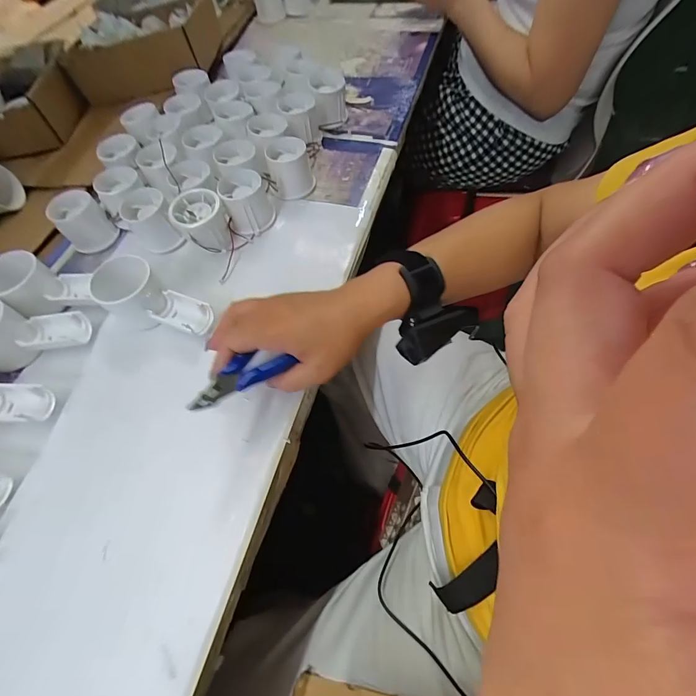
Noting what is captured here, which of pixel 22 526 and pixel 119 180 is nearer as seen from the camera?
pixel 22 526

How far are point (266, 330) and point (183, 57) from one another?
20.58 inches

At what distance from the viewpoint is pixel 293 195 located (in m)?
0.458

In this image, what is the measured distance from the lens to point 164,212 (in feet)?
1.336

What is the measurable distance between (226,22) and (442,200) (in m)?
0.584

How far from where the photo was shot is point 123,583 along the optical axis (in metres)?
0.276

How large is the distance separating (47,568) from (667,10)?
3.315 ft

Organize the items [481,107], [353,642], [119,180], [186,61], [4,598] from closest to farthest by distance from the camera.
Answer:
[4,598] → [353,642] → [119,180] → [186,61] → [481,107]

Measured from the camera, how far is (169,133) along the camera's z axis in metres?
0.463

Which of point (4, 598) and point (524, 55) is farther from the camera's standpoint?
point (524, 55)

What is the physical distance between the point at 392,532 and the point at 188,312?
393mm

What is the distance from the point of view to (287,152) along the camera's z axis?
1.479 feet

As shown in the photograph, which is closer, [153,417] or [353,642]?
[153,417]

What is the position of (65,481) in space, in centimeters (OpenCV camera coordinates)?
(-24.7, 11.6, 31.7)

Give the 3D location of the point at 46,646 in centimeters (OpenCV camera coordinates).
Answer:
(-21.5, 21.2, 25.8)

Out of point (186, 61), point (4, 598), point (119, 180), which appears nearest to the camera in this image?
point (4, 598)

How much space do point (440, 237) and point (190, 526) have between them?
0.330m

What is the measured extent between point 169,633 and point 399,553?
0.850 feet

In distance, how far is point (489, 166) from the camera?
29.10 inches

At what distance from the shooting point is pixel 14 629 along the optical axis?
26.5cm

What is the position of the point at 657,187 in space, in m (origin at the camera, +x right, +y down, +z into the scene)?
(0.060, -0.031, 0.070)

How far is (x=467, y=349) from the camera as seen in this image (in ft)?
1.608

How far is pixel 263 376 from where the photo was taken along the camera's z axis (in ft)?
0.918
